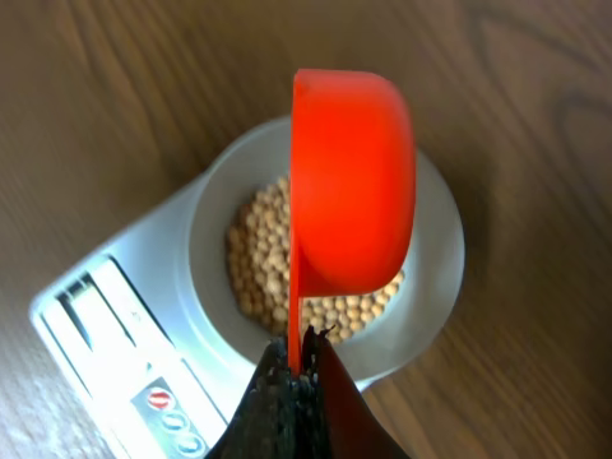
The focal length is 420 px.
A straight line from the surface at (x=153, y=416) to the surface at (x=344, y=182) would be 19.8 centimeters long.
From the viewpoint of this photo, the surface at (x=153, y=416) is 22.4 centimeters away.
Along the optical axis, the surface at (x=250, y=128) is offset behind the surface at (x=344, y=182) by 18.7 centimeters.
